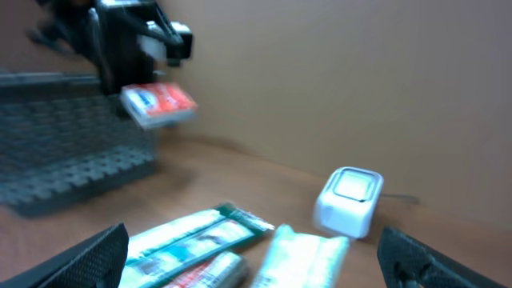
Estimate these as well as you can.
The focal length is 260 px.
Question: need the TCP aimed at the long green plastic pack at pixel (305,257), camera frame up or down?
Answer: Down

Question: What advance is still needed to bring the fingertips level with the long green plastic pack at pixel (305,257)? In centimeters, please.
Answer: Around 12.8 cm

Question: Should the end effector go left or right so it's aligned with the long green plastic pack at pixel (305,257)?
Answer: Right

